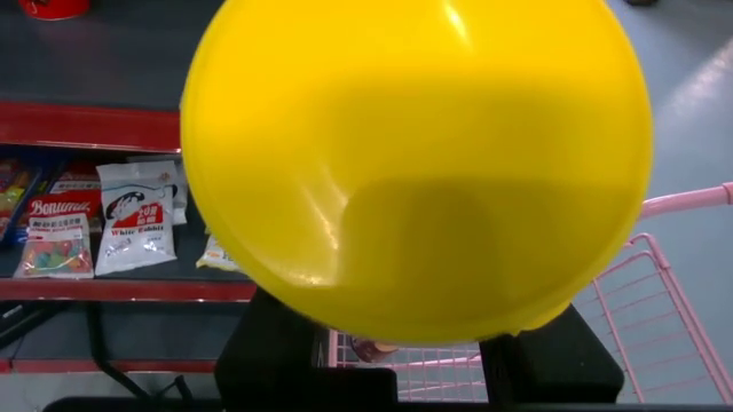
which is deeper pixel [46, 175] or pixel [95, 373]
pixel [95, 373]
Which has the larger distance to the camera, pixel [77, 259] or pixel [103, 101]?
pixel [77, 259]
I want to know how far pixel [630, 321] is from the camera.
125.2cm
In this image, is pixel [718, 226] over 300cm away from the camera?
no
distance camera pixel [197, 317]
102.7cm
